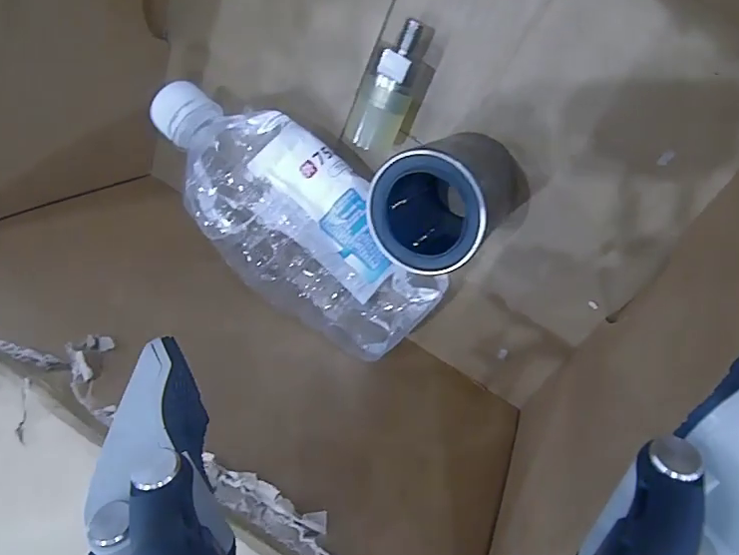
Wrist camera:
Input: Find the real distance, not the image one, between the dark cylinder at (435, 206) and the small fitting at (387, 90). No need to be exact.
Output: 7 cm.
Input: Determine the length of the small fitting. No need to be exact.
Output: 7 cm.
